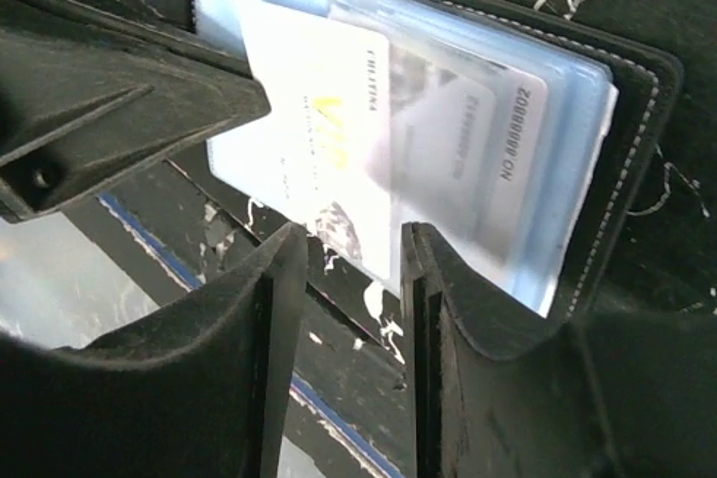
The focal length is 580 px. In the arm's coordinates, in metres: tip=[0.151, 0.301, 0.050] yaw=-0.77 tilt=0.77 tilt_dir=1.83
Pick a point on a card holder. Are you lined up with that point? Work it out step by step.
Card holder: pixel (647, 73)
Going straight down, the gripper lands at: (406, 193)
Error right in the picture: about 0.054 m
Error up in the picture: about 0.047 m
Picture right, in the arm's axes = (cos(yaw), sin(yaw)) = (cos(-0.77), sin(-0.77)) = (0.718, -0.696)
Picture up, in the arm's axes = (-sin(yaw), cos(yaw)) = (0.696, 0.718)
Move = error right * picture right + error up * picture up = 0.054 * (0.718, -0.696) + 0.047 * (0.696, 0.718) = (0.071, -0.004) m
Target = tip + move = (0.151, 0.301) + (0.071, -0.004) = (0.222, 0.297) m
Distance to move = sqrt(0.071^2 + (-0.004)^2) = 0.071 m
Lined up (within 0.02 m)? 0.071 >= 0.02, so no
